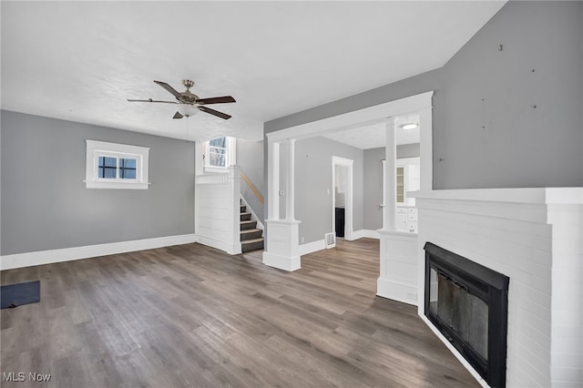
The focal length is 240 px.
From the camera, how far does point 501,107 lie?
5.93ft

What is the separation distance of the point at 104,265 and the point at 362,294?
446 cm

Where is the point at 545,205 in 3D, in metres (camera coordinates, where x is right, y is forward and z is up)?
(1.17, 1.13, -0.05)

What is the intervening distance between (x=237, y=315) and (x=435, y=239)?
2.13m

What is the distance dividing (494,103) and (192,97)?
283 centimetres

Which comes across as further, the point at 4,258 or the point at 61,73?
the point at 4,258

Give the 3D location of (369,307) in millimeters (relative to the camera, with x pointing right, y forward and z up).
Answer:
(891, 2789, -1298)

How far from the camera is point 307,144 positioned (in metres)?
5.37

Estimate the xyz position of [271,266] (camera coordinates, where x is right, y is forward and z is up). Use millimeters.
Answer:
(-369, 4387, -1304)

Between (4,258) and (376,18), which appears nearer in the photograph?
(376,18)

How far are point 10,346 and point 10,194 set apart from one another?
341cm

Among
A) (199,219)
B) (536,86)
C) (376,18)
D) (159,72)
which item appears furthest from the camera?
(199,219)

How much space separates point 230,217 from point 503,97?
15.4ft

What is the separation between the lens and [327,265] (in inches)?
174

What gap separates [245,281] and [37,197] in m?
4.13

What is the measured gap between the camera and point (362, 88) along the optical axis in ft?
10.3

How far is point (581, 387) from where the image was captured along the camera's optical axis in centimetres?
114

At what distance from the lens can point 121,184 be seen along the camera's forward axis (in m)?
5.26

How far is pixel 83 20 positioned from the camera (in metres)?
1.91

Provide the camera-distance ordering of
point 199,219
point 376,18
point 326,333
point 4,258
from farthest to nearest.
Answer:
point 199,219
point 4,258
point 326,333
point 376,18

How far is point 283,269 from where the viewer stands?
420cm

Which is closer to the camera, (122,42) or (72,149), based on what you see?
(122,42)

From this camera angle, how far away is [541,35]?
1.53 m
